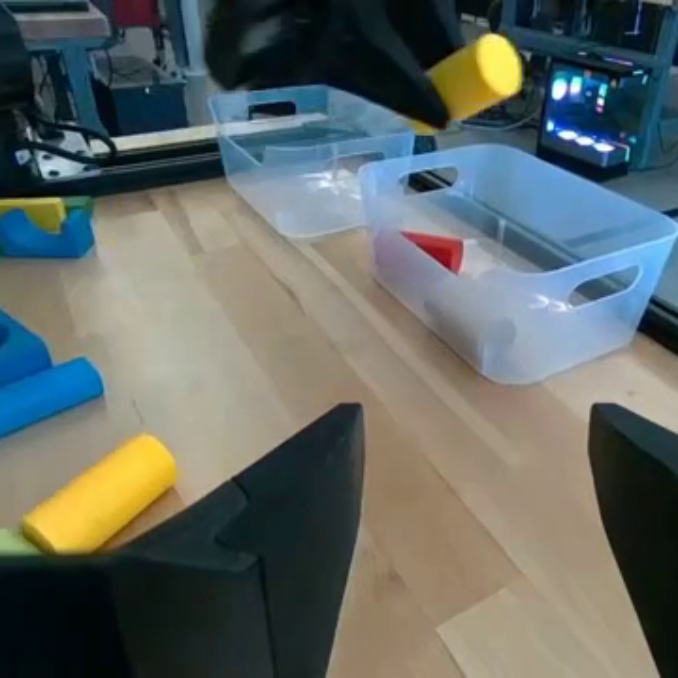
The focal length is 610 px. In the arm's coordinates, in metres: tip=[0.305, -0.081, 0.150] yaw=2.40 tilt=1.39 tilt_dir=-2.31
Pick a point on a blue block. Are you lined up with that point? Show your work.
Blue block: pixel (8, 407)
Going straight down, the gripper lands: below the image
Error right in the image ~ -0.227 m
Error up in the image ~ 0.172 m
Image right, in the arm's axes = (cos(yaw), sin(yaw)) = (cos(2.40), sin(2.40)) = (-0.737, 0.675)
Image up, in the arm's axes = (-sin(yaw), cos(yaw)) = (-0.675, -0.737)
Move = error right * image right + error up * image up = -0.227 * (-0.737, 0.675) + 0.172 * (-0.675, -0.737) = (0.051, -0.280) m
New position = tip + move = (0.305, -0.081) + (0.051, -0.280) = (0.356, -0.361) m
Length of the move = sqrt(0.051**2 + (-0.280)**2) = 0.285 m
Lined up (within 0.02 m)? 0.285 >= 0.02, so no
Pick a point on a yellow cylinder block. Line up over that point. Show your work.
Yellow cylinder block: pixel (104, 498)
Going straight down, the gripper lands: below the image
Error right in the image ~ -0.145 m
Error up in the image ~ 0.105 m
Image right, in the arm's axes = (cos(yaw), sin(yaw)) = (cos(2.40), sin(2.40)) = (-0.737, 0.675)
Image up, in the arm's axes = (-sin(yaw), cos(yaw)) = (-0.675, -0.737)
Move = error right * image right + error up * image up = -0.145 * (-0.737, 0.675) + 0.105 * (-0.675, -0.737) = (0.036, -0.175) m
New position = tip + move = (0.305, -0.081) + (0.036, -0.175) = (0.341, -0.256) m
Length of the move = sqrt(0.036**2 + (-0.175)**2) = 0.179 m
Lined up before moving (within 0.02 m)? 0.179 >= 0.02, so no
